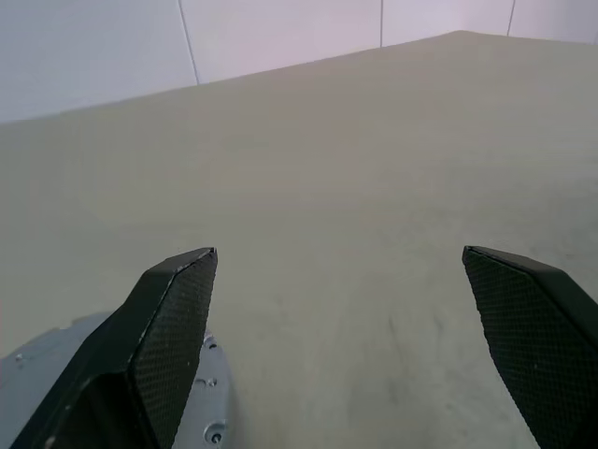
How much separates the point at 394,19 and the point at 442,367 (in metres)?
0.757

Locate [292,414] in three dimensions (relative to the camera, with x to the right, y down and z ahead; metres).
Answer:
(-0.003, 0.072, 0.139)

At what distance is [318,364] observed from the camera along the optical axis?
0.157 meters

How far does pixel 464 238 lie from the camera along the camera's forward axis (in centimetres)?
21.7

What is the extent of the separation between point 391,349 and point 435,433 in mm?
40

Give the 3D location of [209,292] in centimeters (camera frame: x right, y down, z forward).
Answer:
(-2.4, 1.7, 9.6)

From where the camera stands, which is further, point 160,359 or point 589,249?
point 589,249

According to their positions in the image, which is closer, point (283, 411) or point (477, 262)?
point (477, 262)

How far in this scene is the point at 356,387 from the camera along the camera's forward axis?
14.7cm

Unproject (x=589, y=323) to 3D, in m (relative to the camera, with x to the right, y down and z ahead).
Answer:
(0.049, 0.016, 0.061)

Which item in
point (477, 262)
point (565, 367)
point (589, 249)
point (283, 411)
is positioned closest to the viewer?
point (565, 367)

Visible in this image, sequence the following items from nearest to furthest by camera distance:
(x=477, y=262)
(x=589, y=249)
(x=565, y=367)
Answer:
(x=565, y=367), (x=477, y=262), (x=589, y=249)

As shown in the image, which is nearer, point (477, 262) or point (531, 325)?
point (531, 325)

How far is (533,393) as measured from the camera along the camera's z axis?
72mm

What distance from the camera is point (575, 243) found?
0.205 meters

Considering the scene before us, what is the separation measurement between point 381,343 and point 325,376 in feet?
0.098

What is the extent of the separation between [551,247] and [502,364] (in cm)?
15.5

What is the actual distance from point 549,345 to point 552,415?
1.3 cm

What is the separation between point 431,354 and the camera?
0.155 meters

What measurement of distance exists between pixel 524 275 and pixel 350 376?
3.76 inches

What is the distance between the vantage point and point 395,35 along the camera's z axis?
2.425 feet

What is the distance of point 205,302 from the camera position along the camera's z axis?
0.092 metres

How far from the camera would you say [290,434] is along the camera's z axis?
0.133 m
